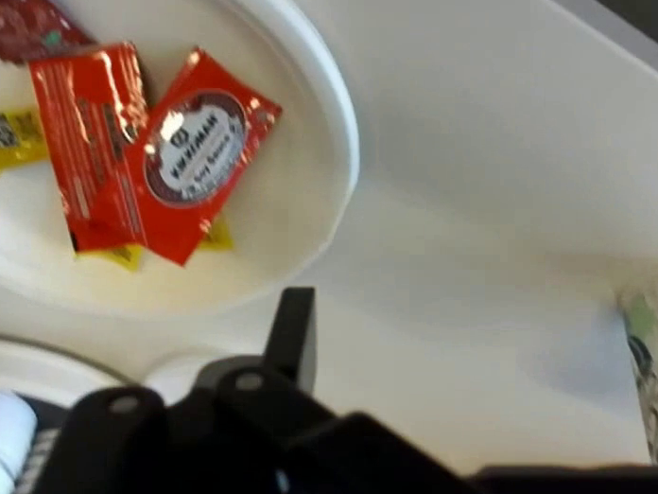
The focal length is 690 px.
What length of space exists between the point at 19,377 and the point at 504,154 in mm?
316

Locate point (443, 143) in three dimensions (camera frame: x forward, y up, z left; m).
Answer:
(0.330, 0.050, -0.055)

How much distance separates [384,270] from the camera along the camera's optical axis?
39.4 cm

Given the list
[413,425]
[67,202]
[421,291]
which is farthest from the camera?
[413,425]

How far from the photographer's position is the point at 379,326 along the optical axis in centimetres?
43.1

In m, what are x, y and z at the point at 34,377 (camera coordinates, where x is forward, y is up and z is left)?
(0.437, -0.079, 0.179)

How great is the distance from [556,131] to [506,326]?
150 mm

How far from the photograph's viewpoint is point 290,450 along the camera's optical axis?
94 millimetres

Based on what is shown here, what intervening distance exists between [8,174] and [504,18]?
0.793 feet

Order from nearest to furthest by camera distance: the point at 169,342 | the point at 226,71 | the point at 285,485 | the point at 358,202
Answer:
the point at 285,485 → the point at 226,71 → the point at 358,202 → the point at 169,342

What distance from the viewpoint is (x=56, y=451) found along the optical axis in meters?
0.099

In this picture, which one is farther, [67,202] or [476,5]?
[67,202]

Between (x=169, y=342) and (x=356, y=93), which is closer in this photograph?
(x=356, y=93)

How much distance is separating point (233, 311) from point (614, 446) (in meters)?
0.328

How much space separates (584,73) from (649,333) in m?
0.153

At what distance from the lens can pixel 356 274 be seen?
39.7 cm

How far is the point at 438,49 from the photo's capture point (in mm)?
293

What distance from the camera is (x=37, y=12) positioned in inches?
10.64

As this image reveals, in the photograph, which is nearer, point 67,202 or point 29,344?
point 67,202

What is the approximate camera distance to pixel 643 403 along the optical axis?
0.351 meters

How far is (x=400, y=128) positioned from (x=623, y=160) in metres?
0.113

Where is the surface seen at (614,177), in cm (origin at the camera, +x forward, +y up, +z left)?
(34.3, 3.5, -14.5)

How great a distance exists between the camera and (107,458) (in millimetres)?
97
